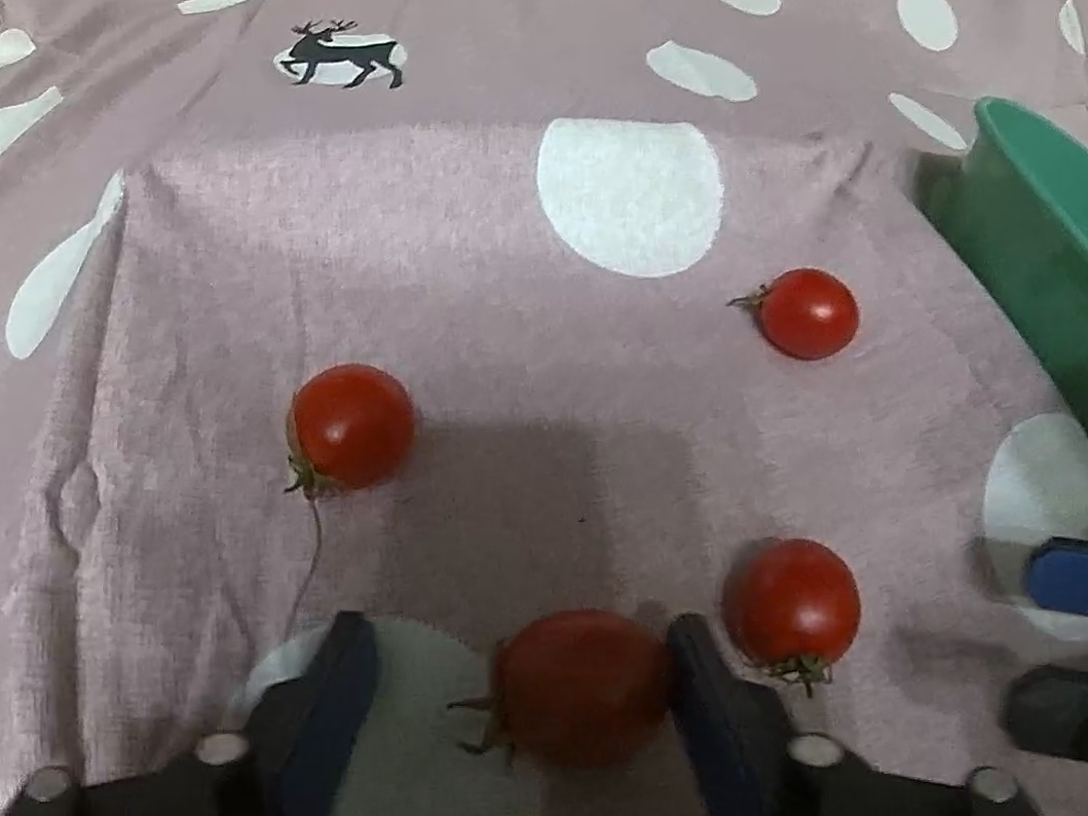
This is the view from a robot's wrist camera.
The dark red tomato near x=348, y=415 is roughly 28 mm across.
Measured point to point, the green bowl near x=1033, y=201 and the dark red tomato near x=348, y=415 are 217 mm apart.
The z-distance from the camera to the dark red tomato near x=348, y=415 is 127 mm.
